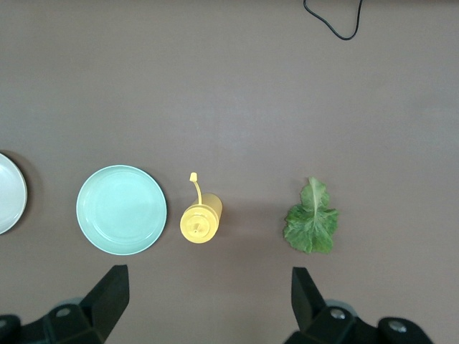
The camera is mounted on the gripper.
Operator: Fingertips to the yellow squeeze bottle at [201, 222]: how far (millimetres)? Digits only.
Robot: 287
